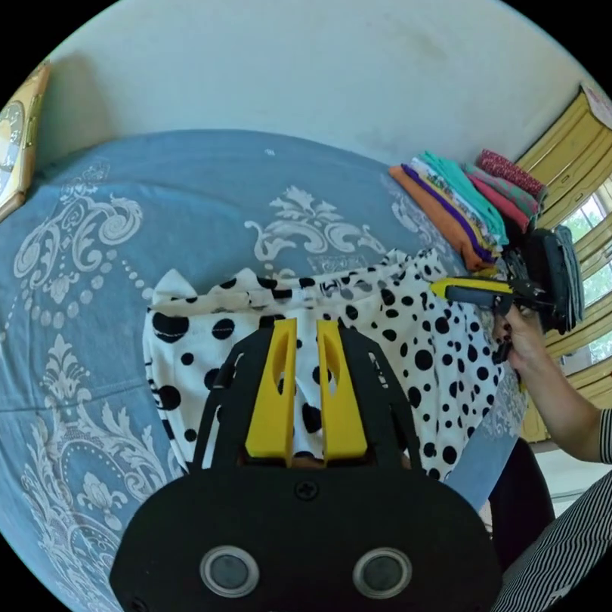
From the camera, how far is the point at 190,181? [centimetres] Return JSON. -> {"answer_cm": 39.8}
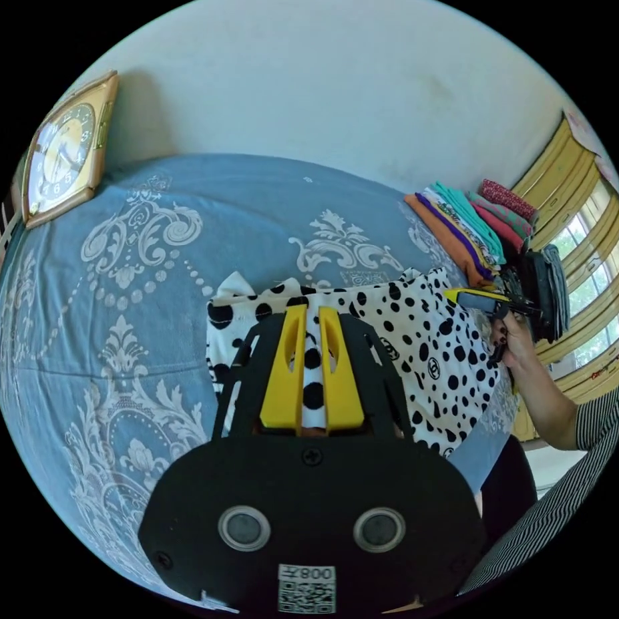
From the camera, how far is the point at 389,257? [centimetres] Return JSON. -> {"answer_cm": 53.6}
